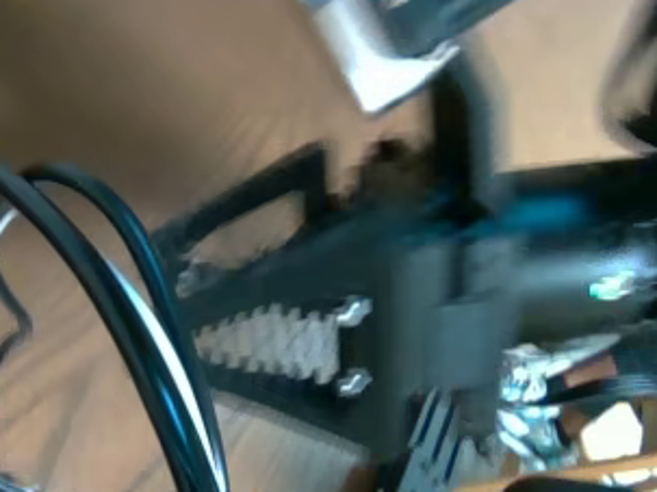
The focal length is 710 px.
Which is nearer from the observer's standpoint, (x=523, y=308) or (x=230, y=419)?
(x=523, y=308)

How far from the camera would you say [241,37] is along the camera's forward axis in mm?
559

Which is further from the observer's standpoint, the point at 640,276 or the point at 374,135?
the point at 374,135

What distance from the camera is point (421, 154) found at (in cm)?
22.8

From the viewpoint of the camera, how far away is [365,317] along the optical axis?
0.570 feet

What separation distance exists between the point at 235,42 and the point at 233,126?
0.082 metres

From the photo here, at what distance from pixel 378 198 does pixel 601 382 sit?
1.816m

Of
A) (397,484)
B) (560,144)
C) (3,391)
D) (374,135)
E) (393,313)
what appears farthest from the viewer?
(560,144)

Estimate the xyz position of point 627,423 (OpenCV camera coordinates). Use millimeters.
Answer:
(744, 451, 1876)

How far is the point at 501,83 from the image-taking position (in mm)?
850

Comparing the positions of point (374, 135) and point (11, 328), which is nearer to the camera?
point (11, 328)

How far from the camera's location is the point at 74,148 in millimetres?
380

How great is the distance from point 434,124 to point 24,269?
0.216 m

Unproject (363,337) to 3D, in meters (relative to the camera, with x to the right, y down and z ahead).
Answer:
(0.008, 0.022, 0.176)

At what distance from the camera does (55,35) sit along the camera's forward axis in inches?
15.62

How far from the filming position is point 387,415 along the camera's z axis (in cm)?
17.9

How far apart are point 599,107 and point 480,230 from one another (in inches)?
28.32

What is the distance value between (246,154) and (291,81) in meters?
0.117

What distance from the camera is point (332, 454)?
47.5cm

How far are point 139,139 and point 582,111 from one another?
1.910 ft

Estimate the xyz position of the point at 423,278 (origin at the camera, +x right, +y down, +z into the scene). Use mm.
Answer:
(22, 8, 172)

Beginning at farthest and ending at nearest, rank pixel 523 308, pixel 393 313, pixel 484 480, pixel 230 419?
pixel 484 480, pixel 230 419, pixel 523 308, pixel 393 313

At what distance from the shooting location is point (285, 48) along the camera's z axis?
24.04 inches
